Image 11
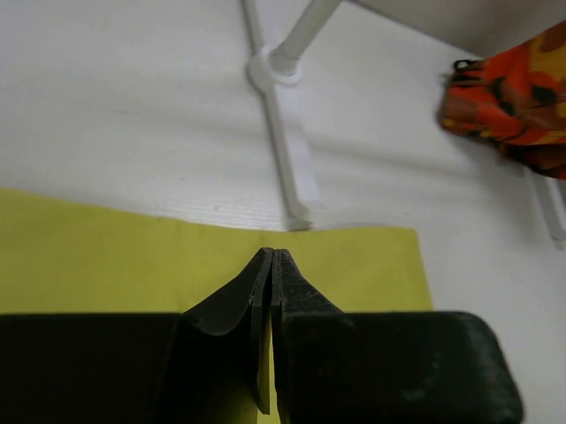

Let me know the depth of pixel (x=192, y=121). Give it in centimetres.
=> 34.4
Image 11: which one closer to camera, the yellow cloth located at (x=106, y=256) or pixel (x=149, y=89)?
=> yellow cloth located at (x=106, y=256)
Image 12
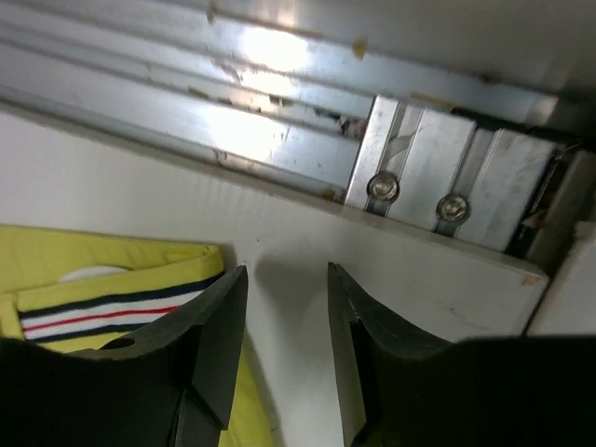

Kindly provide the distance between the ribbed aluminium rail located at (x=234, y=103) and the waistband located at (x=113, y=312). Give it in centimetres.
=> 11.2
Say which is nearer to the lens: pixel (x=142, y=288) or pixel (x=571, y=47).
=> pixel (x=571, y=47)
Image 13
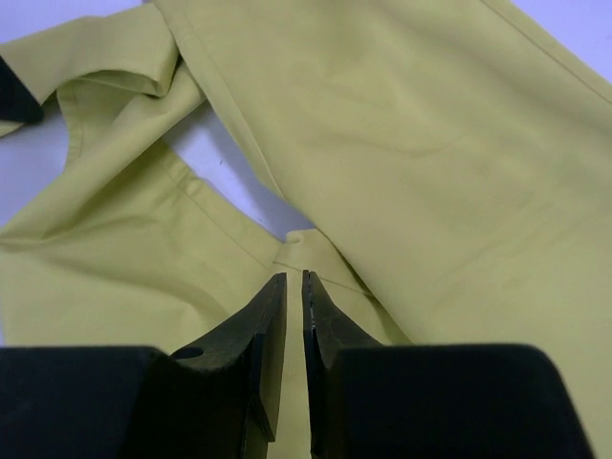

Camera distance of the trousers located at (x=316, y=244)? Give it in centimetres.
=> 20.5
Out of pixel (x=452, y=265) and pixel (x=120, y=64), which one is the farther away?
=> pixel (x=120, y=64)
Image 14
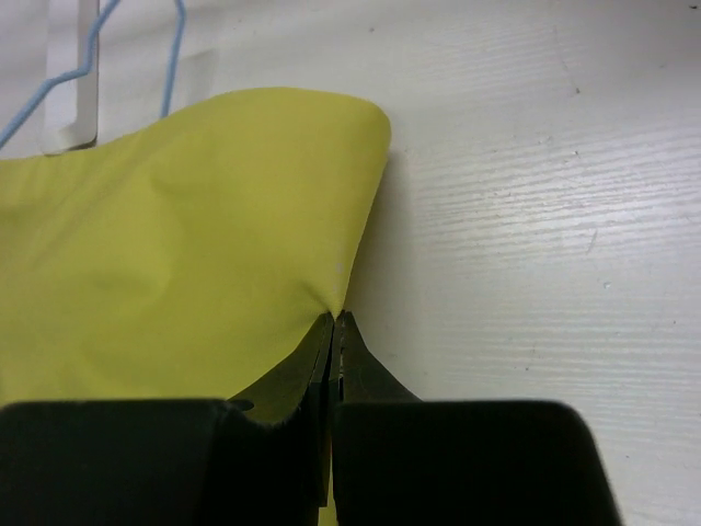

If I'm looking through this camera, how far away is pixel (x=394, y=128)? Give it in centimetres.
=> 24.0
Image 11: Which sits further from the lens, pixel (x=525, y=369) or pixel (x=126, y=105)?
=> pixel (x=525, y=369)
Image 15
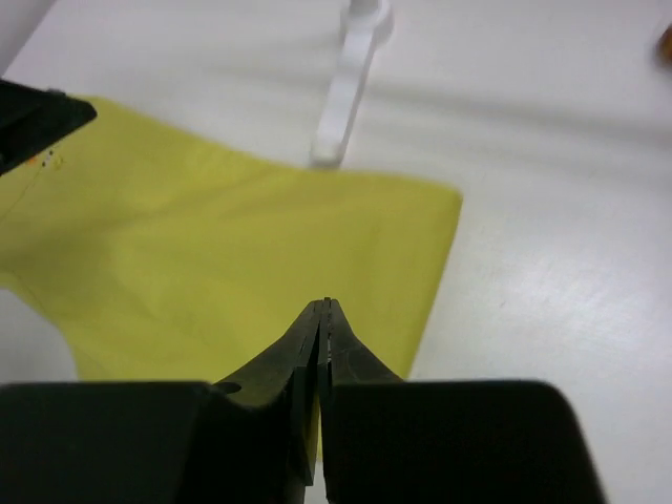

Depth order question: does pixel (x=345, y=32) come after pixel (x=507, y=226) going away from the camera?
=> yes
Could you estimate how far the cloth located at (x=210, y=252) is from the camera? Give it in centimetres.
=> 41.6
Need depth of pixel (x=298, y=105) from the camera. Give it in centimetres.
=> 47.2
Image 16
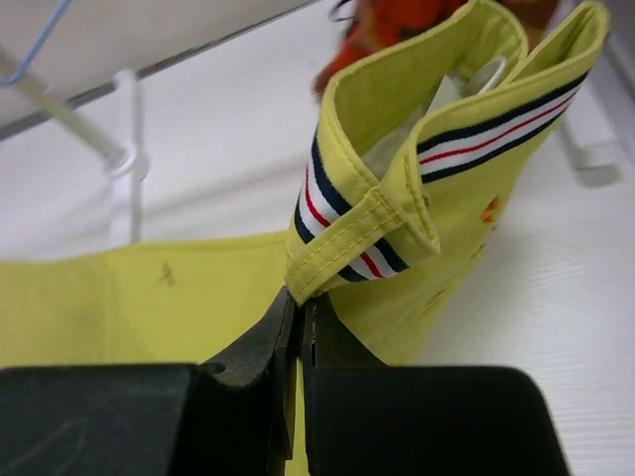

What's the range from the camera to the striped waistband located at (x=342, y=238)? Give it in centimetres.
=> 11.5
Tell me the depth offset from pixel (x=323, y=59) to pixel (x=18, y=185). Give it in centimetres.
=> 15.1
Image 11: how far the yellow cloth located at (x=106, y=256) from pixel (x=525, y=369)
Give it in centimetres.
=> 50.4
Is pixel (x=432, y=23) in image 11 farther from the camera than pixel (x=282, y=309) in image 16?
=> yes
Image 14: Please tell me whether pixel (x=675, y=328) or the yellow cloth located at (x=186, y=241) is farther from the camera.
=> yellow cloth located at (x=186, y=241)
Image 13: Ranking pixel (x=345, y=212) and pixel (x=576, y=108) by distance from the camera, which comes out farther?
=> pixel (x=576, y=108)
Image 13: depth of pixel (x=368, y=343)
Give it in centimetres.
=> 8.0
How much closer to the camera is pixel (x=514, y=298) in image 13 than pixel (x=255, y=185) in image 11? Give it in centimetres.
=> 11.9
